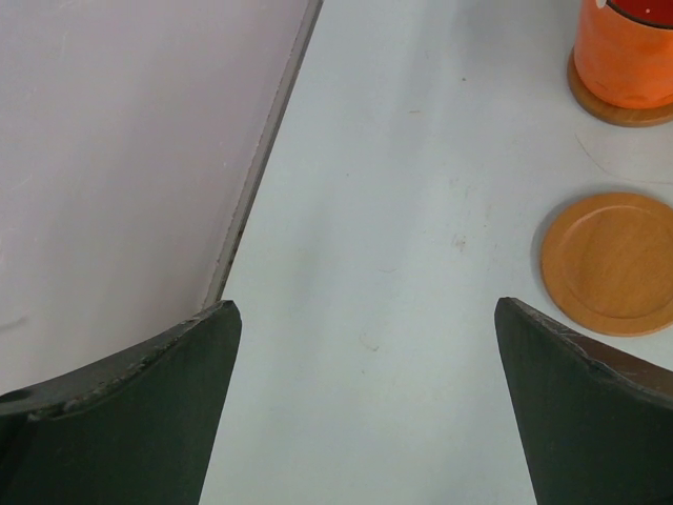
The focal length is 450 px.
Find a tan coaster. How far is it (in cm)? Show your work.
Location: (621, 255)
Endpoints: (623, 193), (623, 336)
Apparent size = 336 - 193 = 143 px
Actual size ~ 8.9 cm
Depth = focal length * actual size / apparent size = 450 * 8.9 / 143 = 28.0 cm
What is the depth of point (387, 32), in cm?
37.2
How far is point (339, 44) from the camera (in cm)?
38.3
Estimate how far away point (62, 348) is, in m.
0.295
